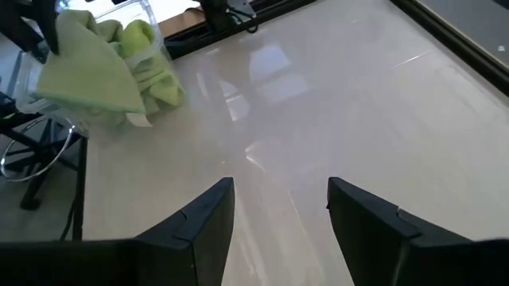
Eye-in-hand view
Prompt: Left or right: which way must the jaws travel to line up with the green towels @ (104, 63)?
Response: Left

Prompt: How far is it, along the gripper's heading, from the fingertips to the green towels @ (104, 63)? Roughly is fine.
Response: About 33 cm

